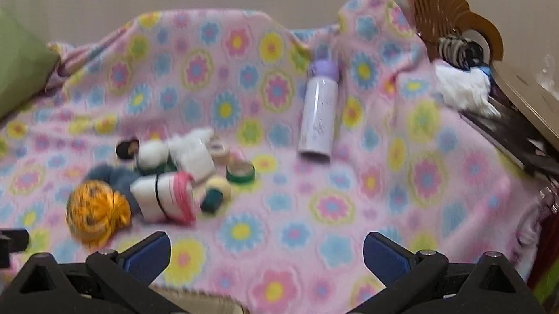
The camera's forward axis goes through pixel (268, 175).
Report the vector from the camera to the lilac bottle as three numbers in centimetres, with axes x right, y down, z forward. (9.6, -12.5, 55.0)
